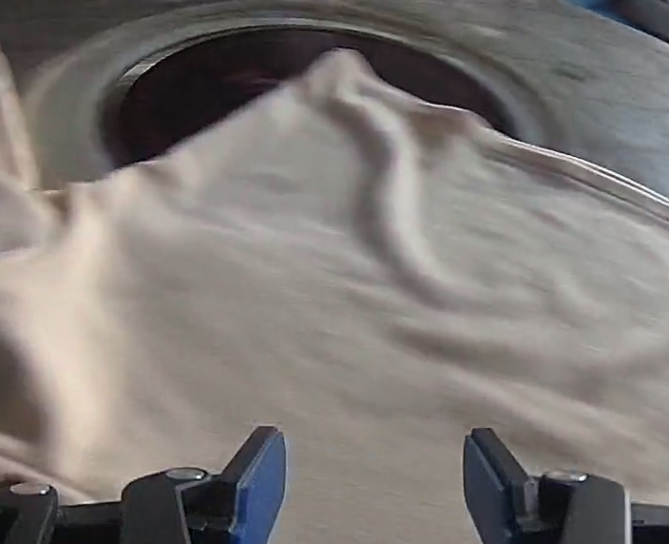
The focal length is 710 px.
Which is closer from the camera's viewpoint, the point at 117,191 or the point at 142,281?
the point at 142,281

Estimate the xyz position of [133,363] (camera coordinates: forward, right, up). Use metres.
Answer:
(0.226, -0.067, -0.030)

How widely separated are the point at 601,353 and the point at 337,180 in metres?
0.147

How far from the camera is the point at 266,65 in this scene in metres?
0.430

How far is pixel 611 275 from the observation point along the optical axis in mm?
291

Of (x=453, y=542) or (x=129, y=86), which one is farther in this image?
(x=129, y=86)

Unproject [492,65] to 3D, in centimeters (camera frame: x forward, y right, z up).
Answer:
(46.0, 10.7, 14.2)

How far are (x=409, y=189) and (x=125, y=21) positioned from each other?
10.39 inches

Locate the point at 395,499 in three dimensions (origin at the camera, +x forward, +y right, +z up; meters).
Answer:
(0.202, 0.018, -0.068)

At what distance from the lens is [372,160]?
1.138ft

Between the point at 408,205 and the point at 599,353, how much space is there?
112 mm

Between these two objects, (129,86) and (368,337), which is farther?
(129,86)

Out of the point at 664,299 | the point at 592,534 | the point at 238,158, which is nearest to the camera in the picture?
the point at 592,534

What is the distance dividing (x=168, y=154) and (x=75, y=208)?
0.069 m

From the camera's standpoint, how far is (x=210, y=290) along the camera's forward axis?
0.262 meters

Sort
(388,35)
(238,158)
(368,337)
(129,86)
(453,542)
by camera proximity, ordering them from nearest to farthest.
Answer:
1. (453,542)
2. (368,337)
3. (238,158)
4. (129,86)
5. (388,35)

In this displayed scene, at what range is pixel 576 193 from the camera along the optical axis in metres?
0.342

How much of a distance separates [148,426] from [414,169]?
19.8cm

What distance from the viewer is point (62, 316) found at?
22.9 centimetres

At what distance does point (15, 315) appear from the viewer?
8.58 inches

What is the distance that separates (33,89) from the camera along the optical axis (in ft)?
1.245

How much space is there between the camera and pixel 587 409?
23.3 cm
